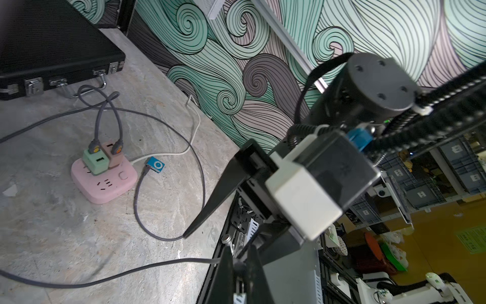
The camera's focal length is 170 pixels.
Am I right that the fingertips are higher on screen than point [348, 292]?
yes
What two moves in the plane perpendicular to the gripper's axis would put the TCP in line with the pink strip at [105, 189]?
left 27.6 cm and down 12.9 cm
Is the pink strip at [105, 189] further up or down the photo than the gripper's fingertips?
up
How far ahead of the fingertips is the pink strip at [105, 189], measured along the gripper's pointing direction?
about 22.2 cm
